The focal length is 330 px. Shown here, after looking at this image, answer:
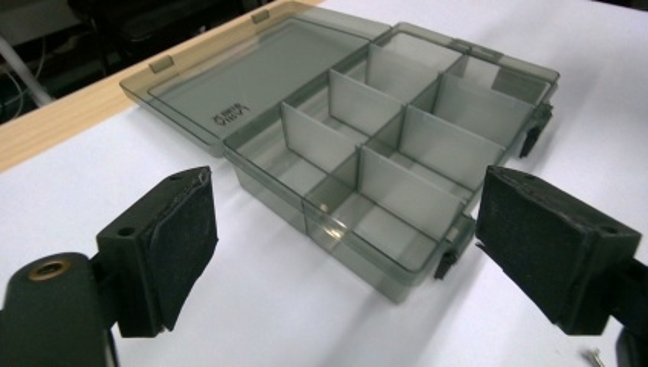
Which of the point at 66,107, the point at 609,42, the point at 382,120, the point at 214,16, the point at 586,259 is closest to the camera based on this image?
the point at 586,259

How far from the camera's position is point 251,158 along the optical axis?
0.781 ft

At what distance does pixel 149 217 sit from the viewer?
70 millimetres

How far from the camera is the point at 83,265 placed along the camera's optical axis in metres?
0.06

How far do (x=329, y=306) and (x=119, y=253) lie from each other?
4.90 inches

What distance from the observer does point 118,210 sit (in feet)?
0.70

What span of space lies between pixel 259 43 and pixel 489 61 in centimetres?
21.7

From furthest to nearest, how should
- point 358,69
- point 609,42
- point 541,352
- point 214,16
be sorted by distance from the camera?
point 214,16 → point 609,42 → point 358,69 → point 541,352

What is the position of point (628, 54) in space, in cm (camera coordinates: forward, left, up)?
(32.4, -30.2, 12.7)

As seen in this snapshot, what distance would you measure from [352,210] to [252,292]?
76mm

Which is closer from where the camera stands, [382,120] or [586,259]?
[586,259]

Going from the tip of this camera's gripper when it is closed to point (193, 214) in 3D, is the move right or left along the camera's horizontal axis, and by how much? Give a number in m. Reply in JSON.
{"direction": "left", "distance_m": 0.044}

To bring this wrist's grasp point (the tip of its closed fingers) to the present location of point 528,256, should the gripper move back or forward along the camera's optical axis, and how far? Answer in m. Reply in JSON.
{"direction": "back", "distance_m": 0.034}

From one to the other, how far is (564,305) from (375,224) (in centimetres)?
13.3

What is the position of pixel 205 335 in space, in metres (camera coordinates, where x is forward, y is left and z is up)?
(0.162, 0.057, -0.075)

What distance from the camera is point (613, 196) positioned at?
0.21 metres

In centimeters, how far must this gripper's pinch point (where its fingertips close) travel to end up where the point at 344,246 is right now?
6.3

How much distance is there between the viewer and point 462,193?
0.21m

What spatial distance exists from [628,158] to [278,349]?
26.8 centimetres

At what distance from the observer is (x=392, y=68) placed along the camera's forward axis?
0.842ft

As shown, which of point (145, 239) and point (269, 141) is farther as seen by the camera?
point (269, 141)

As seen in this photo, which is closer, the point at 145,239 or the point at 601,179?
the point at 145,239

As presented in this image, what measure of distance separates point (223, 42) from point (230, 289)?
27.1 centimetres

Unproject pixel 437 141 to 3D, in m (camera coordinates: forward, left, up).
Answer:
(0.208, -0.073, 0.026)

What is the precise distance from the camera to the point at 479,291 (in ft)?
0.57

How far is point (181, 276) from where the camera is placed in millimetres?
78

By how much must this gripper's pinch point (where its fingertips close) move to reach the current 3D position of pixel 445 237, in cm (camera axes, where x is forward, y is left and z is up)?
(3.5, -4.4, -1.8)
